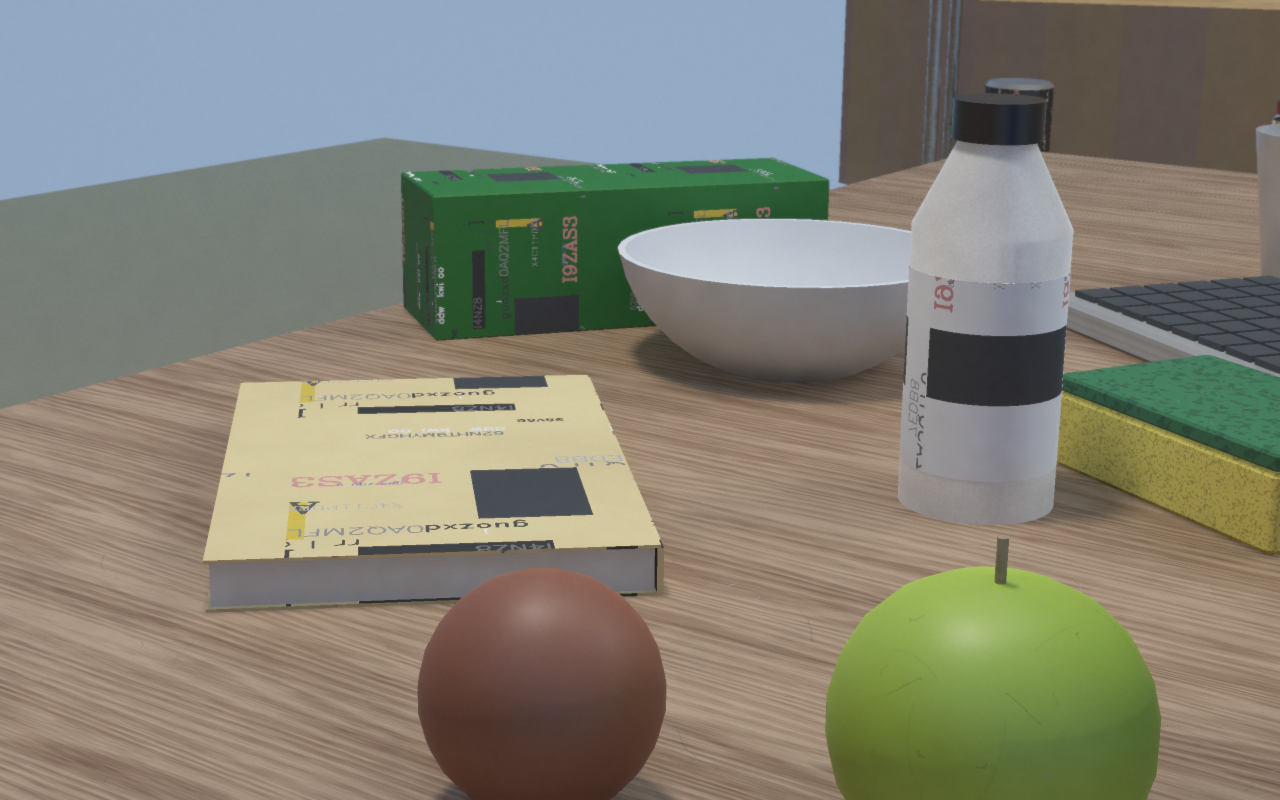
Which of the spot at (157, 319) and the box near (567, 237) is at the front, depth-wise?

the box near (567, 237)

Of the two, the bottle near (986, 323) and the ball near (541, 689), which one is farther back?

the bottle

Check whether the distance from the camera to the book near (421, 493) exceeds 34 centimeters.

yes

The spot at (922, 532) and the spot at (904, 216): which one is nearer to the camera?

the spot at (922, 532)

